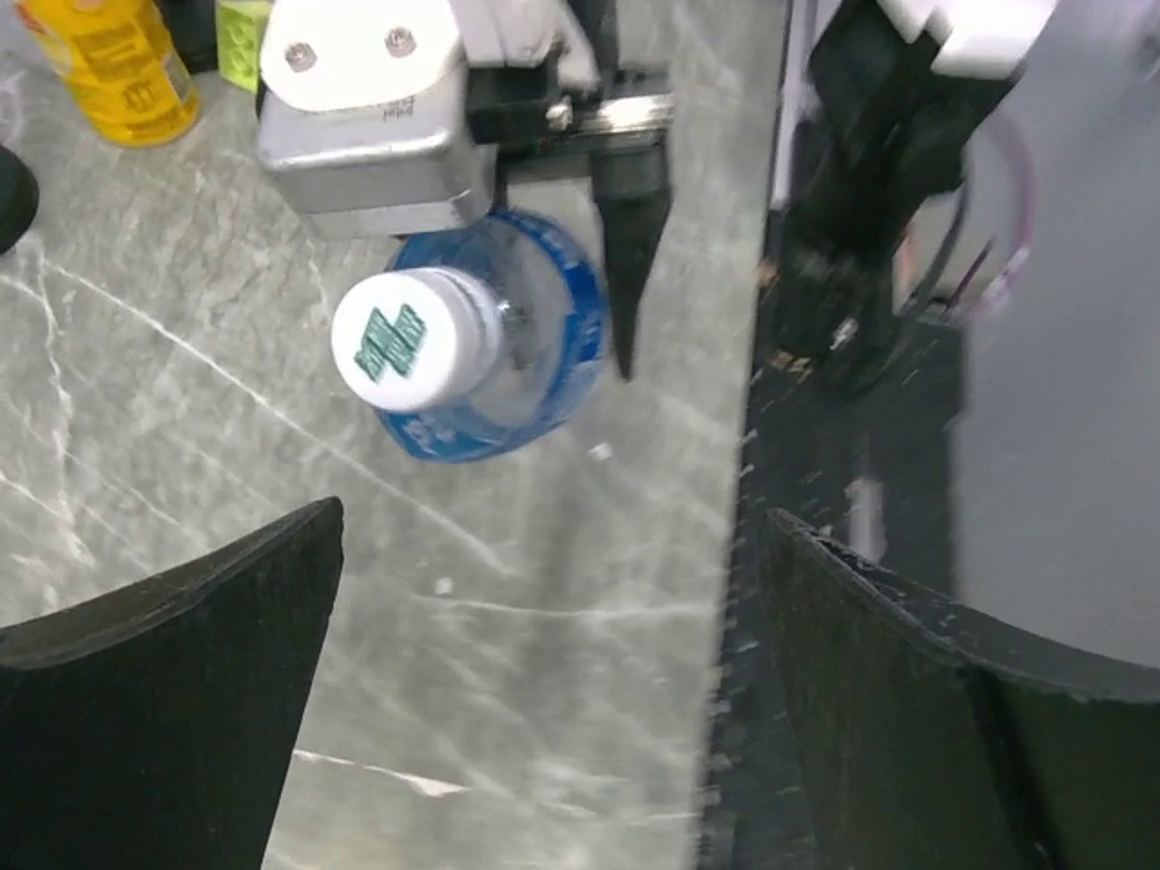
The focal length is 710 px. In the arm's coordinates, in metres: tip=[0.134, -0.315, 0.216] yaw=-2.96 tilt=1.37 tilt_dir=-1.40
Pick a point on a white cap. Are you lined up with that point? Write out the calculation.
White cap: at (412, 339)
Where the gripper would land if it went straight down: (543, 684)
Gap right in the image ≈ -0.030 m
Gap up in the image ≈ 0.032 m
Image right, in the arm's axes = (cos(yaw), sin(yaw)) = (cos(-2.96), sin(-2.96)) = (-0.984, -0.181)
Image up, in the arm's axes = (-sin(yaw), cos(yaw)) = (0.181, -0.984)
Move = gap right · image right + gap up · image up = -0.030 · (-0.984, -0.181) + 0.032 · (0.181, -0.984) = (0.035, -0.026) m
Target = tip + move = (0.134, -0.315) + (0.035, -0.026) = (0.169, -0.341) m
Distance to move = √(0.035² + (-0.026)²) = 0.044 m
Lined up (within 0.02 m)? 0.044 ≥ 0.02, so no
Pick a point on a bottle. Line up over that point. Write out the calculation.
Bottle: at (473, 345)
Where the gripper would land if it went straight down: (543, 684)
Gap right in the image ≈ -0.018 m
Gap up in the image ≈ 0.035 m
Image right, in the arm's axes = (cos(yaw), sin(yaw)) = (cos(-2.96), sin(-2.96)) = (-0.984, -0.181)
Image up, in the arm's axes = (-sin(yaw), cos(yaw)) = (0.181, -0.984)
Move = gap right · image right + gap up · image up = -0.018 · (-0.984, -0.181) + 0.035 · (0.181, -0.984) = (0.024, -0.031) m
Target = tip + move = (0.134, -0.315) + (0.024, -0.031) = (0.158, -0.346) m
Distance to move = √(0.024² + (-0.031)²) = 0.039 m
Lined up already (within 0.02 m)? 0.039 ≥ 0.02, so no
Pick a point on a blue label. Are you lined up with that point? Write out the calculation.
Blue label: at (454, 434)
Where the gripper would land if it went straight down: (543, 684)
Gap right in the image ≈ -0.025 m
Gap up in the image ≈ 0.033 m
Image right, in the arm's axes = (cos(yaw), sin(yaw)) = (cos(-2.96), sin(-2.96)) = (-0.984, -0.181)
Image up, in the arm's axes = (-sin(yaw), cos(yaw)) = (0.181, -0.984)
Move = gap right · image right + gap up · image up = -0.025 · (-0.984, -0.181) + 0.033 · (0.181, -0.984) = (0.031, -0.028) m
Target = tip + move = (0.134, -0.315) + (0.031, -0.028) = (0.165, -0.343) m
Distance to move = √(0.031² + (-0.028)²) = 0.042 m
Lined up (within 0.02 m)? 0.042 ≥ 0.02, so no
